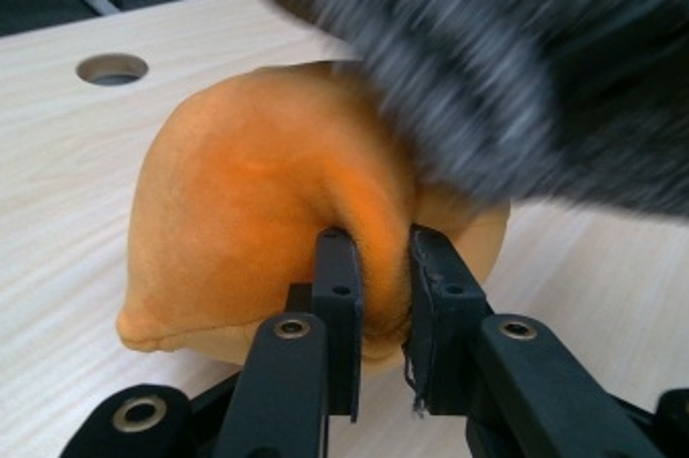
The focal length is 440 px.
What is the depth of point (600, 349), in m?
0.224
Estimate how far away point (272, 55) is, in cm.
37.9
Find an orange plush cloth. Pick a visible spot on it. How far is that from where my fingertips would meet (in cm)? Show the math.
Where the fingertips would meet: pixel (378, 268), depth ~ 11.4 cm
Orange plush cloth: pixel (246, 209), depth ~ 10.4 cm
Ahead = object depth - fingertip depth = 10.4 - 11.4 = -1.0 cm
Right of the fingertips ~ -3.2 cm
Down from the fingertips ~ -1.4 cm
Distance = sqrt(ahead**2 + right**2 + down**2) = sqrt((-1.0)**2 + (-3.2)**2 + (-1.4)**2) = 3.6 cm
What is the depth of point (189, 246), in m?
0.113
